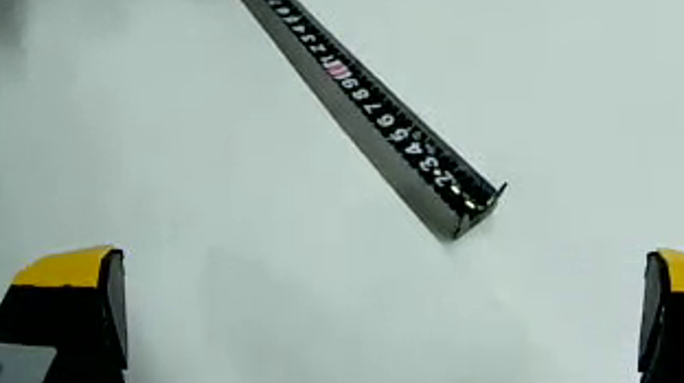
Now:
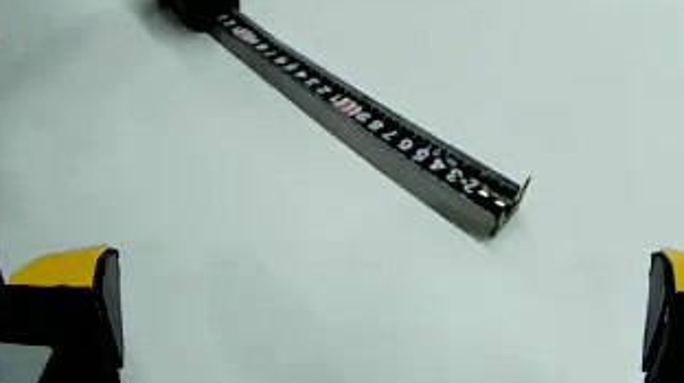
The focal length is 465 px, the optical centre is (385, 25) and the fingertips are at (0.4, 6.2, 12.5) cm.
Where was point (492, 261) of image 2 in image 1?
[453, 265]
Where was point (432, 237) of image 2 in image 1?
[400, 231]
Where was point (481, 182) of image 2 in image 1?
[454, 177]
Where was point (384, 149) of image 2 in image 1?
[364, 123]
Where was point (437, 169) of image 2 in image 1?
[412, 154]
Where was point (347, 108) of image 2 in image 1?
[336, 71]
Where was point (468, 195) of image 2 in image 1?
[437, 189]
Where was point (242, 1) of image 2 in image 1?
out of view
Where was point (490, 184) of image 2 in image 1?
[464, 181]
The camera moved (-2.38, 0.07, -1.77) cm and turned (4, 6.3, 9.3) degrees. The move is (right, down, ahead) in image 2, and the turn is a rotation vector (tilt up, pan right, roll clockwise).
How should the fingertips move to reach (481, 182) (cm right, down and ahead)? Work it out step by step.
In image 1: (454, 177)
Lens distortion: small
Corrected for the turn = (454, 177) rotated by (-4, -6.3, -9.3) degrees = (430, 202)
Parallax in x = 430 - 481 = -51 px
Pixels from centre = 430 - 385 = 45 px
Depth = (focal length * move right - pixels from centre * move ahead) / parallax = (465 * (-2.38) - 45 * (-1.77)) / (-51) = (-1106.7 - (-79.65)) / (-51) = -1027.05 / (-51) = 20.1 cm
Right of the camera: about 4.4 cm
Down from the camera: about 7.2 cm
From the fingertips = (right, down, depth) - fingertips = (4.4, 7.2, 20.1) - (0.4, 6.2, 12.5) = (4.0, 1.0, 7.6) cm
Would the fingertips close on that exact spot? no
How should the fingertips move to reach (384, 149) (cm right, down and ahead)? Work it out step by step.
In image 1: (364, 123)
Lens distortion: small
Corrected for the turn = (364, 123) rotated by (-4, -6.3, -9.3) degrees = (331, 165)
Parallax in x = 331 - 384 = -53 px
Pixels from centre = 331 - 385 = -54 px
Depth = (focal length * move right - pixels from centre * move ahead) / parallax = (465 * (-2.38) - (-54) * (-1.77)) / (-53) = (-1106.7 - 95.58) / (-53) = -1202.28 / (-53) = 22.7 cm
Right of the camera: about 0.0 cm
Down from the camera: about 6.3 cm
From the fingertips = (right, down, depth) - fingertips = (0.0, 6.3, 22.7) - (0.4, 6.2, 12.5) = (-0.4, 0.1, 10.2) cm
Would the fingertips close on that exact spot? no
